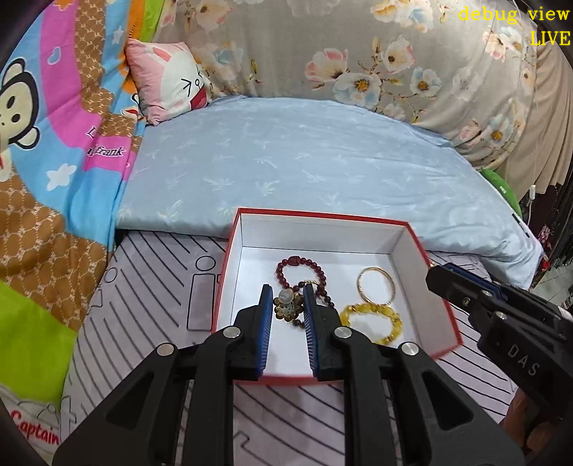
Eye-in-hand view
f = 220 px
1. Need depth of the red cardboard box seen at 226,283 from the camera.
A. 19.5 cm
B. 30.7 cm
A
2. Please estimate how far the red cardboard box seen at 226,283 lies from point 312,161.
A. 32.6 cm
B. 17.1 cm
A
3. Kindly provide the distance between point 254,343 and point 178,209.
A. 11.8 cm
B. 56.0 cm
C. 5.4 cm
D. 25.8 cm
D
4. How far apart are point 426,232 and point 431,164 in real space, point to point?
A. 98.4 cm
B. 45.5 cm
B
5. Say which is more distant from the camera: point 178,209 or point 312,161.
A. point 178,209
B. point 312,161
B
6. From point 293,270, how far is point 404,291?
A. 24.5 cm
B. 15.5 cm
B
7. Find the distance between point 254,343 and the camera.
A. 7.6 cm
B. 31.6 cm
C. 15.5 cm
A
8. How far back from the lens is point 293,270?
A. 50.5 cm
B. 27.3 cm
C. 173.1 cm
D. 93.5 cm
B
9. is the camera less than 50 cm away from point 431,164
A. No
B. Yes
A
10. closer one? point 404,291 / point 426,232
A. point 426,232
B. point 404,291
B
